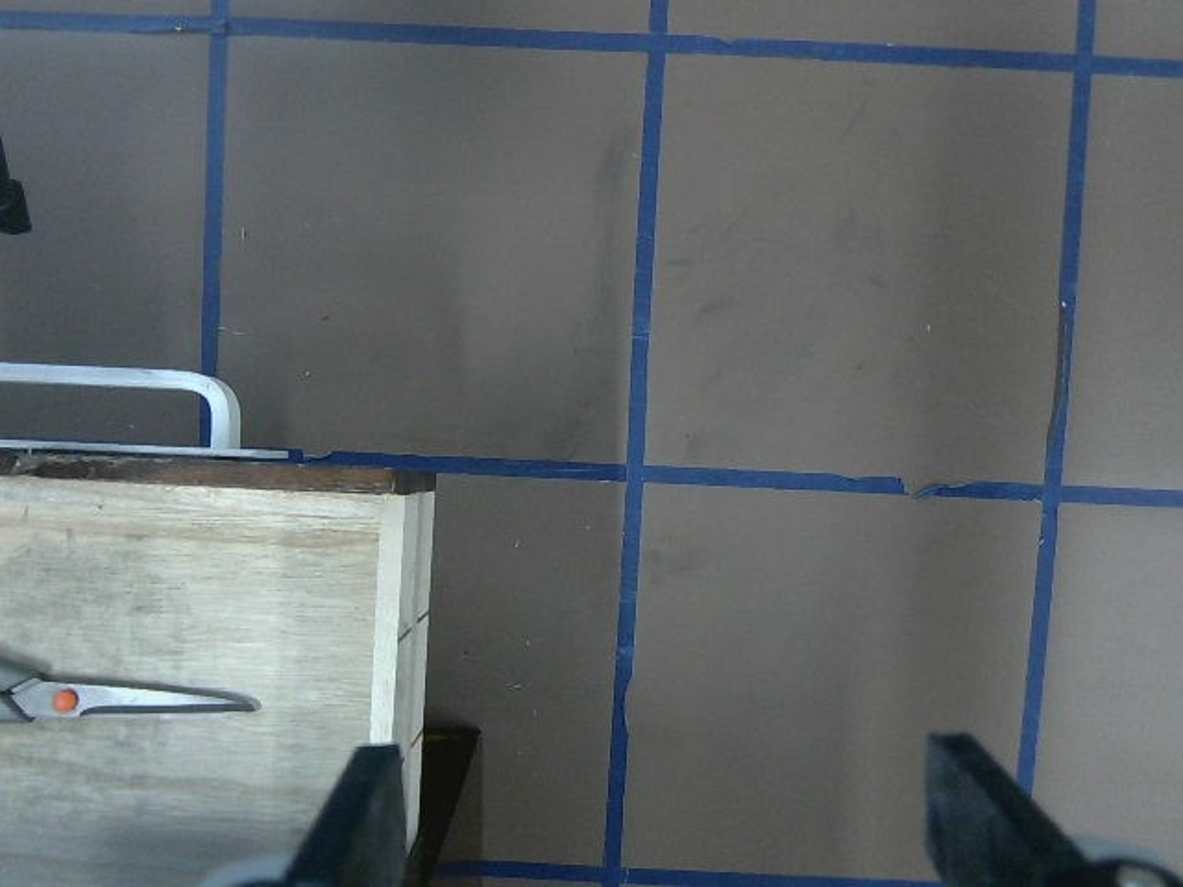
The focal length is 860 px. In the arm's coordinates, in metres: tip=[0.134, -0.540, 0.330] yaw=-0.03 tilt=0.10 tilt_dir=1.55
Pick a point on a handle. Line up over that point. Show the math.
Handle: at (26, 374)
Spot straight below the gripper: (622, 544)
Error right in the picture ≈ -0.240 m
Error up in the picture ≈ 0.090 m
Picture right, in the arm's axes = (cos(yaw), sin(yaw)) = (cos(-0.03), sin(-0.03)) = (1.000, -0.030)
Picture up, in the arm's axes = (-sin(yaw), cos(yaw)) = (0.030, 1.000)
Move = error right · picture right + error up · picture up = -0.240 · (1.000, -0.030) + 0.090 · (0.030, 1.000) = (-0.237, 0.097) m
Goal = tip + move = (0.134, -0.540) + (-0.237, 0.097) = (-0.103, -0.443) m
Length of the move = √((-0.237)² + 0.097²) = 0.256 m
Lined up to begin with (within 0.02 m)? 0.256 ≥ 0.02, so no
